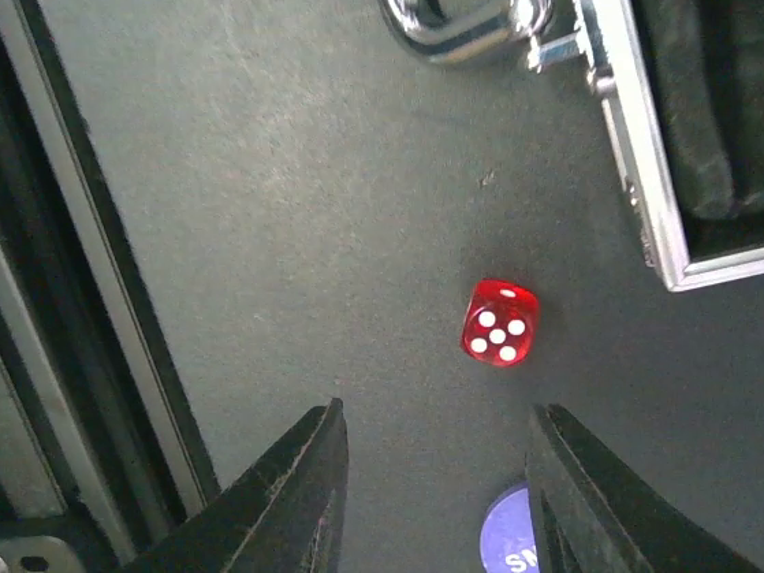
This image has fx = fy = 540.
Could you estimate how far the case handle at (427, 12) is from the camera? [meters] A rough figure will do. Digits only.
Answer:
0.12
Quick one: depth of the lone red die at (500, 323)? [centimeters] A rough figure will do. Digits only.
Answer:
12
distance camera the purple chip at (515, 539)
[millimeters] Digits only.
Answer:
152
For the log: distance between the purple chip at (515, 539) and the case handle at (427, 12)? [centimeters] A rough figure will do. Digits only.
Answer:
14
